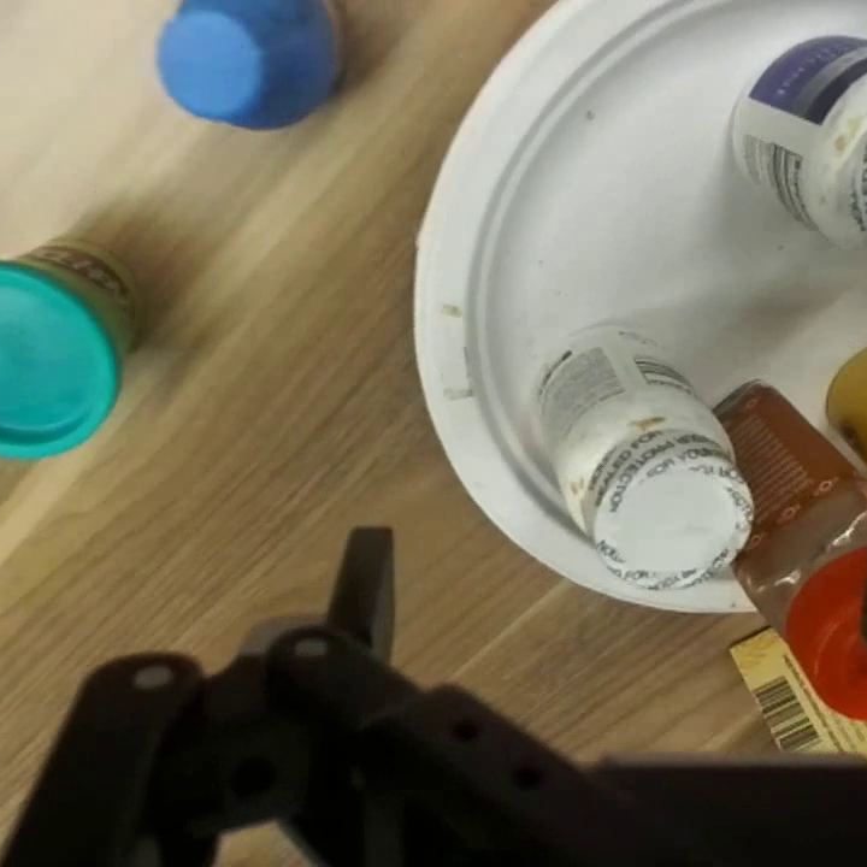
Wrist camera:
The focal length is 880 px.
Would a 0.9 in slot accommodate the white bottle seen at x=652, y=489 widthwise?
no

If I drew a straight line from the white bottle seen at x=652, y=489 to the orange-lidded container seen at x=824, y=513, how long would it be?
Just about 2.0 in.

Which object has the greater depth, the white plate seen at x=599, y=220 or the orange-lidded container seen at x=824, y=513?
Farther: the white plate

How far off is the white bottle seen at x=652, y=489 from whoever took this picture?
I'd say 8.2 in.

